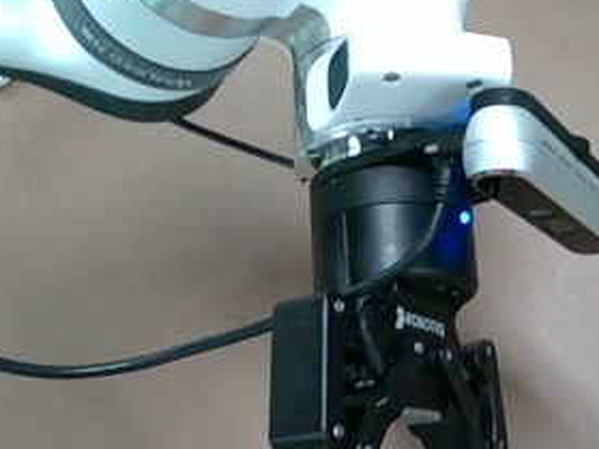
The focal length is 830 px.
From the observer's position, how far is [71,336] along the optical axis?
2.310 ft

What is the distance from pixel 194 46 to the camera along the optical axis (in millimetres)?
415

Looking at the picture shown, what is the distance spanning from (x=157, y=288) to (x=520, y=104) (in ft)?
1.310

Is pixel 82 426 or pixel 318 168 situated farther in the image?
pixel 82 426

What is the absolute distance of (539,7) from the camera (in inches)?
27.05

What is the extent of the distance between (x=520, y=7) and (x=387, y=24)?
35.5 centimetres

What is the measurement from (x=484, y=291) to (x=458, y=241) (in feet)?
0.731

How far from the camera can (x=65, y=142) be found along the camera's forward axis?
30.72 inches

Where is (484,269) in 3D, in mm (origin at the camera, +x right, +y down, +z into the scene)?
(139, 34, 617)

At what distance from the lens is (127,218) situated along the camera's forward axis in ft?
2.397

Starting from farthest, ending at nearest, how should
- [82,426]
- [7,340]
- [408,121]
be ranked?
[7,340] → [82,426] → [408,121]

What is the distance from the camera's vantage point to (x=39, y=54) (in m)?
0.435

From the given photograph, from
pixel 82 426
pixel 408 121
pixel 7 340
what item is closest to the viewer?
pixel 408 121

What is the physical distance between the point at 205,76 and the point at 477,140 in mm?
150

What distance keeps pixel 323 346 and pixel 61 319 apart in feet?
1.314

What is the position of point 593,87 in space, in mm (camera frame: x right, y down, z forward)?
(231, -109, 646)

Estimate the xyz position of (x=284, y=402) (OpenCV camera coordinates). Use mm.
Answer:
(-7, 80, 372)

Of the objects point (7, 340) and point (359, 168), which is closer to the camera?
point (359, 168)

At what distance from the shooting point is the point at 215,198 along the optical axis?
71.2 centimetres

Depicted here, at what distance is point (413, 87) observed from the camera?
1.255ft

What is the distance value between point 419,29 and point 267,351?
33.2 centimetres

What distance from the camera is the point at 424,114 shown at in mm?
397
